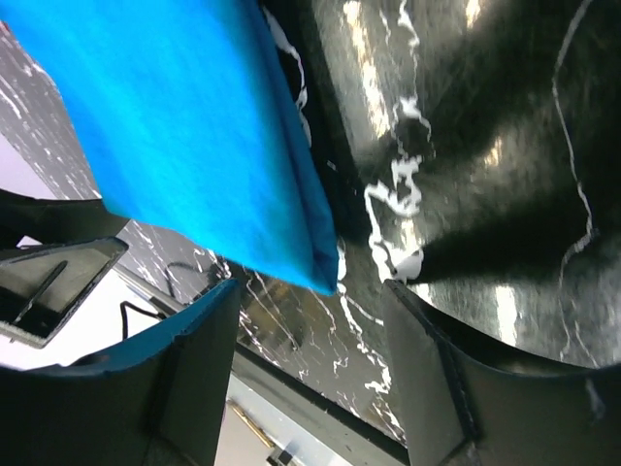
[request] What is the depth gap between the gripper fingertips and the blue cloth at (173, 89), along the approach direction only? Tell me briefly.
[reply] Looks like 3.7 centimeters.
[request] The blue cloth at (173, 89) on the left side of the tool? Reply YES or NO.
[reply] YES.
